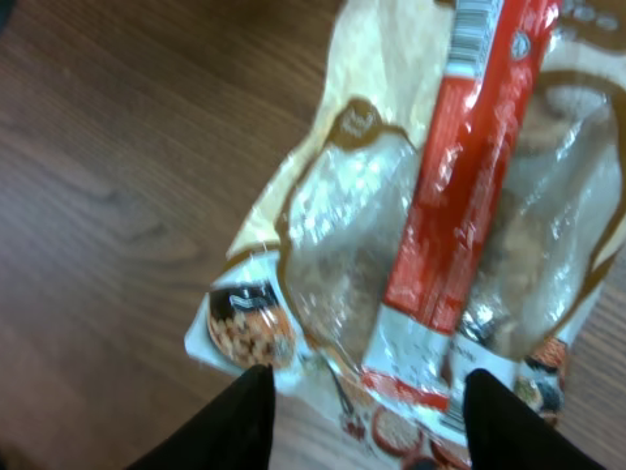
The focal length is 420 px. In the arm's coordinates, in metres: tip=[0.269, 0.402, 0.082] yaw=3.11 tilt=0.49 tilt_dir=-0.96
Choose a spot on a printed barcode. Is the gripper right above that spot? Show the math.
Printed barcode: at (476, 41)
Spot straight below the gripper: (421, 329)
Error right in the picture: about 0.018 m
Error up in the picture: about 0.095 m
Picture right, in the arm's axes = (cos(yaw), sin(yaw)) = (cos(3.11), sin(3.11)) = (-1.000, 0.032)
Picture up, in the arm's axes = (-sin(yaw), cos(yaw)) = (-0.032, -1.000)
Move = error right * picture right + error up * picture up = 0.018 * (-1.000, 0.032) + 0.095 * (-0.032, -1.000) = (-0.021, -0.094) m
Target = tip + move = (0.269, 0.402) + (-0.021, -0.094) = (0.248, 0.308) m
Length of the move = sqrt((-0.021)^2 + (-0.094)^2) = 0.096 m
Lined up (within 0.02 m)? 0.096 >= 0.02, so no
